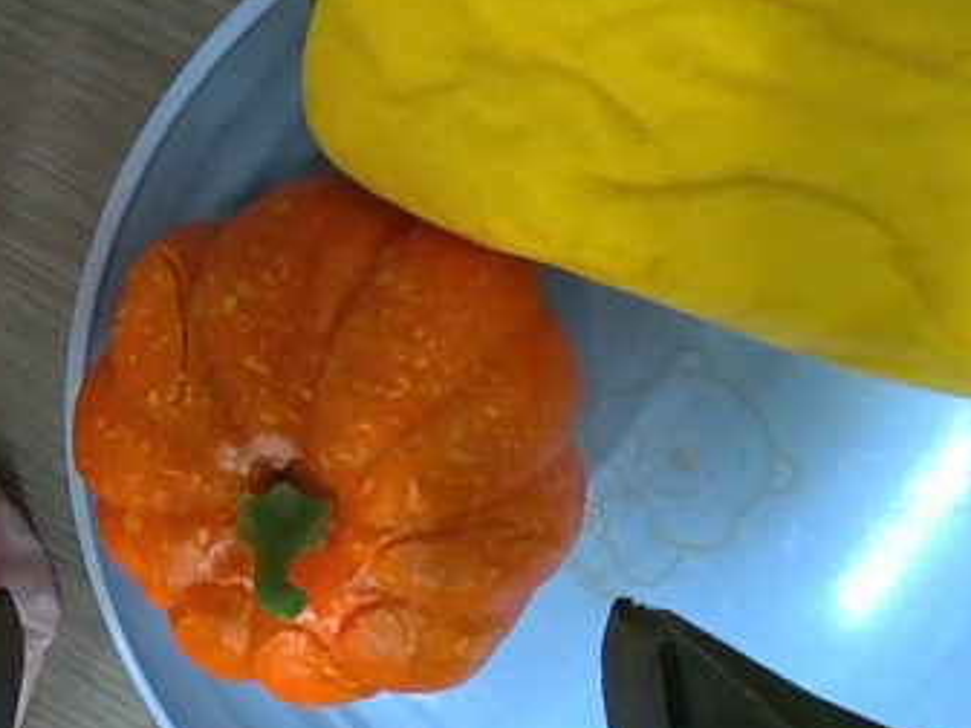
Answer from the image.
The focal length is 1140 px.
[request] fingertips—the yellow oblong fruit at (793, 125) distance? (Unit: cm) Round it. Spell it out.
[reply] Eight centimetres
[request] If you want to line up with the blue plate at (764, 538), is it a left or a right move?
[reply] Right
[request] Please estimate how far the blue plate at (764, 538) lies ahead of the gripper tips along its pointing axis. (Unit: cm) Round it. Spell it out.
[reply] Three centimetres
